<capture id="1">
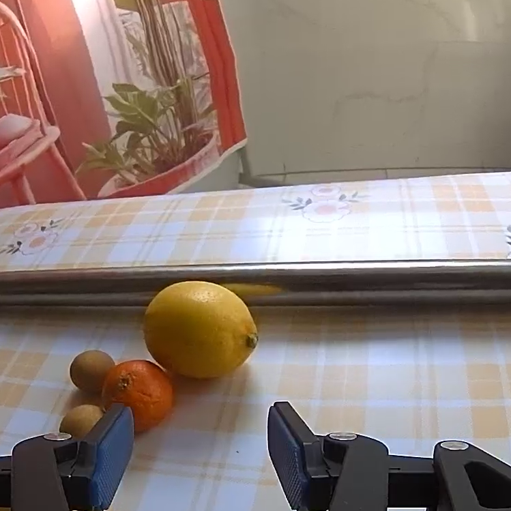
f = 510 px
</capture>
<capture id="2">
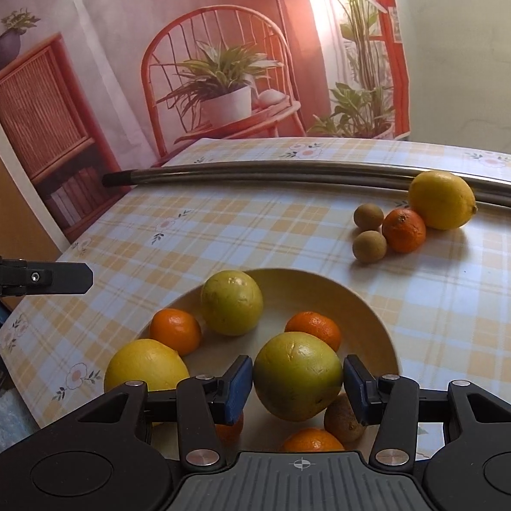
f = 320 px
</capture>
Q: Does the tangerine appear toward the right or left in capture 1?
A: left
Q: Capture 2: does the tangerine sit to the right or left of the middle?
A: right
